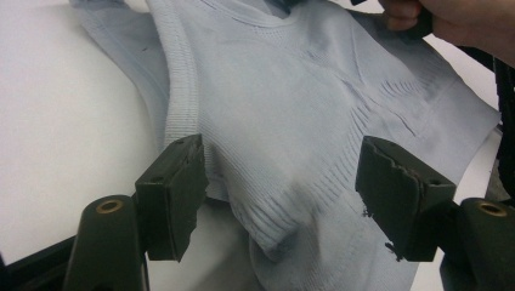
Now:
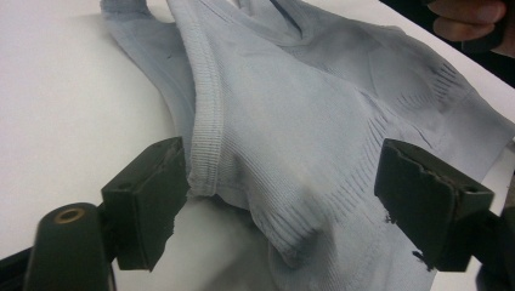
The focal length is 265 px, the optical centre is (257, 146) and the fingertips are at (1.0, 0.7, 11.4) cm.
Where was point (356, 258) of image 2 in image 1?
[339, 249]
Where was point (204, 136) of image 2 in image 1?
[178, 126]
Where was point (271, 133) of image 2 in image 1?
[250, 122]
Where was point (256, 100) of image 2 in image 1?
[235, 90]
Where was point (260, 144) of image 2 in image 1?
[238, 133]
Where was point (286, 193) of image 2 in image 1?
[265, 183]
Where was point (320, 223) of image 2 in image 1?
[300, 214]
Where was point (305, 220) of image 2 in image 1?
[285, 211]
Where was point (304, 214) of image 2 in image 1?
[283, 204]
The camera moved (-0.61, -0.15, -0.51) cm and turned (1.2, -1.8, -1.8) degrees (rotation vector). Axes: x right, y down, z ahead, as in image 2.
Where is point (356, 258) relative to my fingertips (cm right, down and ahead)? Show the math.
Same point in image 1: (339, 249)
Lens distortion: small
Without the rotation = (339, 249) rotated by (-1.2, 1.8, 1.8) degrees = (346, 259)
Shift in x = 346 − 356 = -10 px
Pixels from centre = 346 − 257 = 89 px
Depth = (focal length × move right − pixels from centre × move ahead) ÷ shift = (265 × (-0.61) − 89 × (-0.51)) ÷ (-10) = (-161.65 − (-45.39)) ÷ (-10) = -116.26 ÷ (-10) = 11.6 cm
Right of the camera = (x − centre x) × depth ÷ focal length = (356 − 257) × 11.6 ÷ 265 = 4.3 cm
Down from the camera = (y − centre y) × depth ÷ focal length = (258 − 146) × 11.6 ÷ 265 = 4.9 cm
Offset = (right, down, depth) − fingertips = (4.3, 4.9, 11.6) − (1.0, 0.7, 11.4) = (3.3, 4.2, 0.2) cm
Is that point where the fingertips would close? no
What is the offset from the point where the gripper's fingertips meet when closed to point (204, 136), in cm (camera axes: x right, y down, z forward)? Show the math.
Same point in image 1: (178, 126)
Lens distortion: small
Without the rotation = (178, 126) rotated by (-1.2, 1.8, 1.8) degrees = (188, 129)
Shift in x = 188 − 204 = -16 px
Pixels from centre = 188 − 257 = -69 px
Depth = (focal length × move right − pixels from centre × move ahead) ÷ shift = (265 × (-0.61) − (-69) × (-0.51)) ÷ (-16) = (-161.65 − 35.19) ÷ (-16) = -196.84 ÷ (-16) = 12.3 cm
Right of the camera = (x − centre x) × depth ÷ focal length = (204 − 257) × 12.3 ÷ 265 = -2.5 cm
Down from the camera = (y − centre y) × depth ÷ focal length = (136 − 146) × 12.3 ÷ 265 = -0.5 cm
Offset = (right, down, depth) − fingertips = (-2.5, -0.5, 12.3) − (1.0, 0.7, 11.4) = (-3.5, -1.2, 0.9) cm
Is that point where the fingertips would close? maybe
